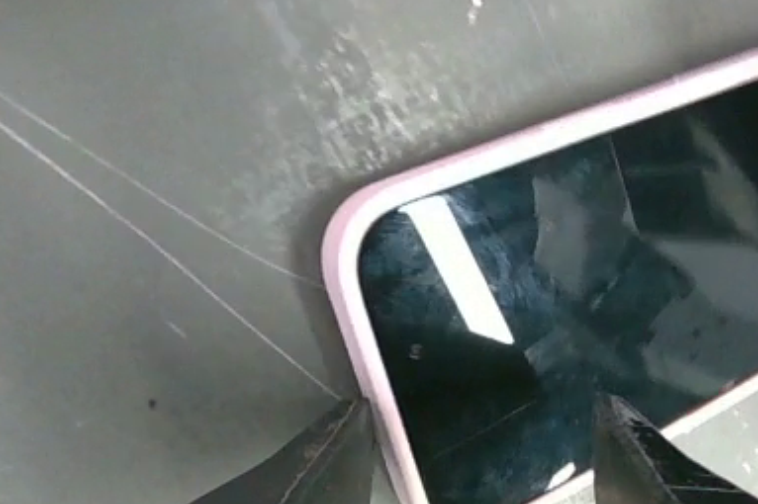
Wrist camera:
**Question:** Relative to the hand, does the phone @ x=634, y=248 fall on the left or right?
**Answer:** right

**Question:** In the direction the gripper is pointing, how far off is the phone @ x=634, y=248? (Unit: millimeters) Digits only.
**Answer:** 33

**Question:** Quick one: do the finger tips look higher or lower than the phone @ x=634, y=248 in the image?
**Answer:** lower

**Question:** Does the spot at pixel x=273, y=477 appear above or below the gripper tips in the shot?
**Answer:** below

